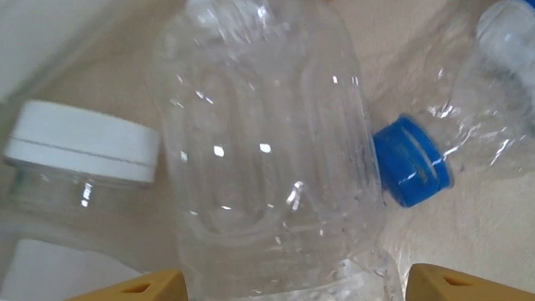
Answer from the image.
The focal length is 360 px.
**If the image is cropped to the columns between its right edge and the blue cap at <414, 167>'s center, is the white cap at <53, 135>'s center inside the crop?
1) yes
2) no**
2)

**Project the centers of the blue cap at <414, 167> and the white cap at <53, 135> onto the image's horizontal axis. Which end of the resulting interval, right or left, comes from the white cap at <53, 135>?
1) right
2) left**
2)

